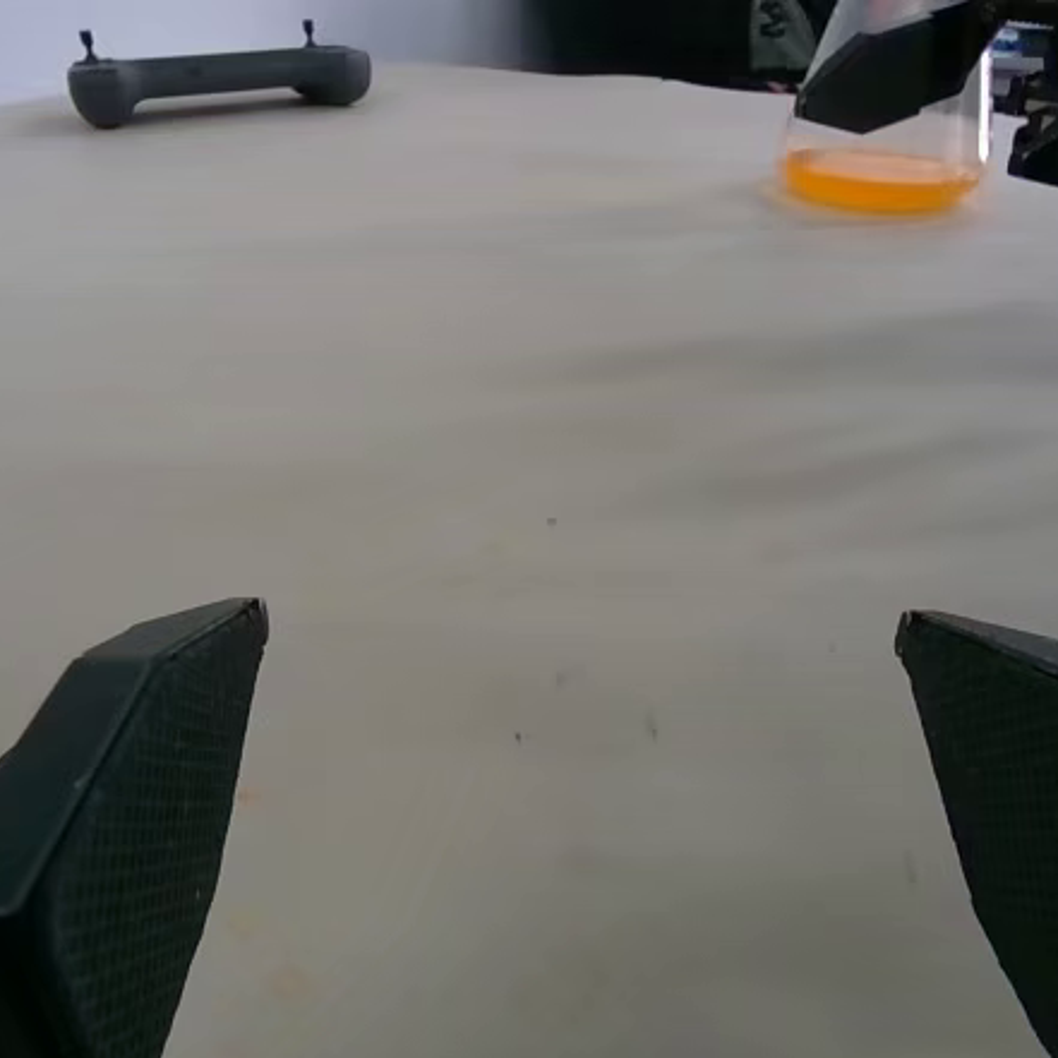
If only the left half of the picture were kept, would the bottle near (x=927, y=161) be cropped out?
Yes
If the arm reached for the image centre instead of the orange liquid, which way would it need to shift to reach the orange liquid, right or left?
Right
Should a person facing the camera turn left to look at the orange liquid?
Yes
